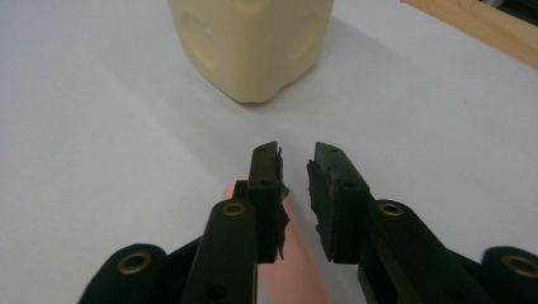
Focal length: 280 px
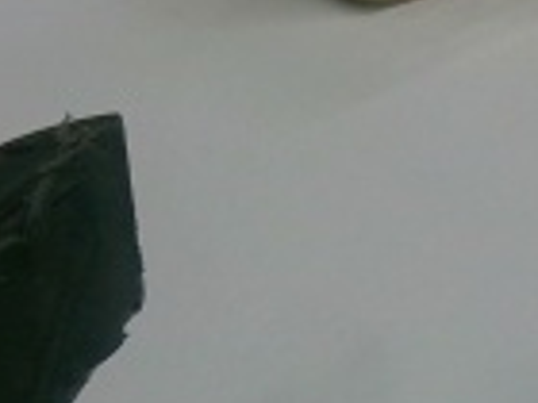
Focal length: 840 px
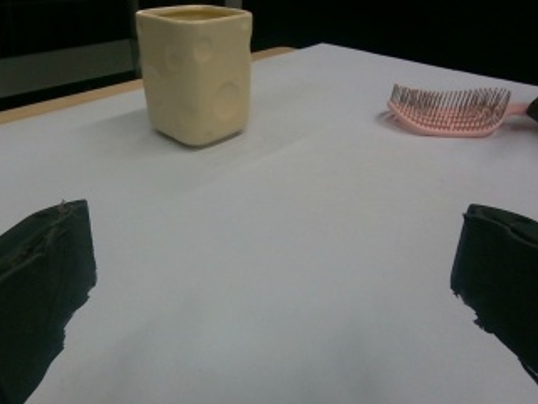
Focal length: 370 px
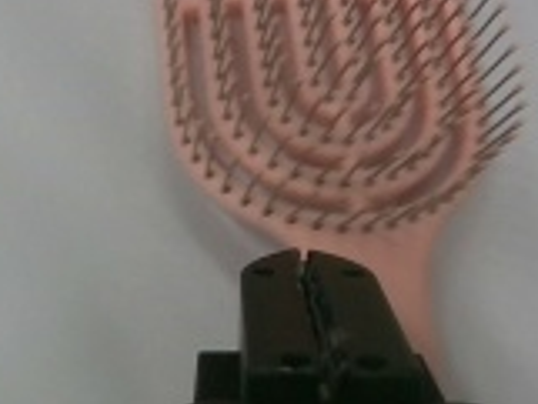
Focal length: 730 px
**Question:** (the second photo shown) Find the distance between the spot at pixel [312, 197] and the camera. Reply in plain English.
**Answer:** The camera is separated from the spot at pixel [312, 197] by 25 centimetres.

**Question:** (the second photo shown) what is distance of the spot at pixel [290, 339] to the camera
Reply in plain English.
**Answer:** Judging by eye, the spot at pixel [290, 339] is 21 centimetres from the camera.

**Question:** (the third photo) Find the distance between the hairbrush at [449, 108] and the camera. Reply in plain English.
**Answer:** The camera depth at the hairbrush at [449, 108] is 41 centimetres.

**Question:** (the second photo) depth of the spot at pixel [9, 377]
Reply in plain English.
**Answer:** The distance from the camera to the spot at pixel [9, 377] is 8 centimetres.

